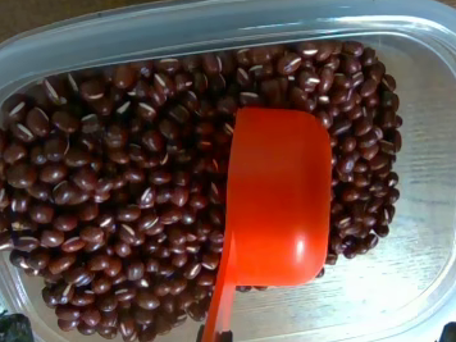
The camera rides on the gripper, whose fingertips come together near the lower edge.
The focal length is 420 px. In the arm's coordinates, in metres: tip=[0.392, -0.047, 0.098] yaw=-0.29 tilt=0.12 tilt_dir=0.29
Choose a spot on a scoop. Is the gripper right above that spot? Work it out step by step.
Scoop: at (278, 182)
Spot straight below the gripper: (226, 241)
Error right in the image: about 0.014 m
Error up in the image: about 0.026 m
Image right, in the arm's axes = (cos(yaw), sin(yaw)) = (cos(-0.29), sin(-0.29)) = (0.958, -0.286)
Image up, in the arm's axes = (-sin(yaw), cos(yaw)) = (0.286, 0.958)
Move = error right * image right + error up * image up = 0.014 * (0.958, -0.286) + 0.026 * (0.286, 0.958) = (0.021, 0.021) m
Target = tip + move = (0.392, -0.047) + (0.021, 0.021) = (0.413, -0.026) m
Distance to move = sqrt(0.021^2 + 0.021^2) = 0.030 m
Lined up (within 0.02 m)? 0.030 >= 0.02, so no
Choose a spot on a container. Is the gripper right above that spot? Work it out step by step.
Container: at (373, 311)
Spot straight below the gripper: (226, 241)
Error right in the image: about 0.085 m
Error up in the image: about -0.080 m
Image right, in the arm's axes = (cos(yaw), sin(yaw)) = (cos(-0.29), sin(-0.29)) = (0.958, -0.286)
Image up, in the arm's axes = (-sin(yaw), cos(yaw)) = (0.286, 0.958)
Move = error right * image right + error up * image up = 0.085 * (0.958, -0.286) + (-0.080) * (0.286, 0.958) = (0.059, -0.101) m
Target = tip + move = (0.392, -0.047) + (0.059, -0.101) = (0.451, -0.148) m
Distance to move = sqrt(0.059^2 + (-0.101)^2) = 0.117 m
Lined up (within 0.02 m)? 0.117 >= 0.02, so no
